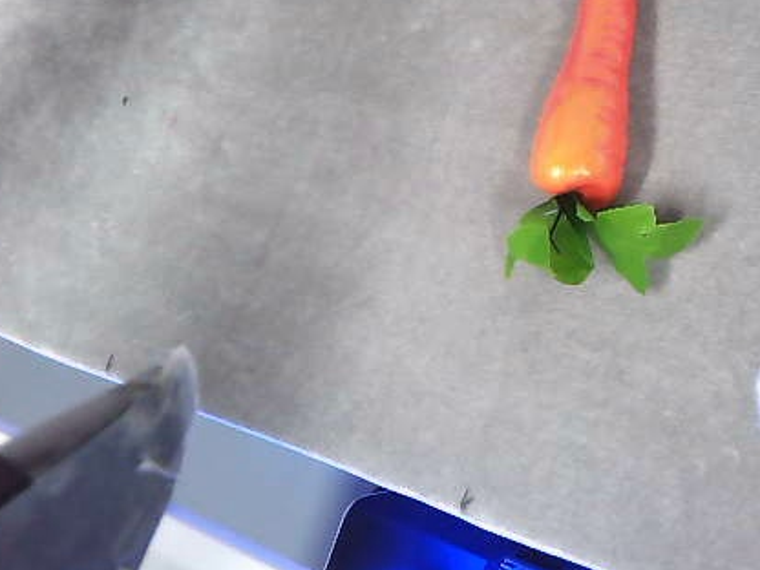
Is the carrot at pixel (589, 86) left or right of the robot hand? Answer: Looks like right.
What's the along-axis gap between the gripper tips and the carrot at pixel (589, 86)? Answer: About 239 mm.
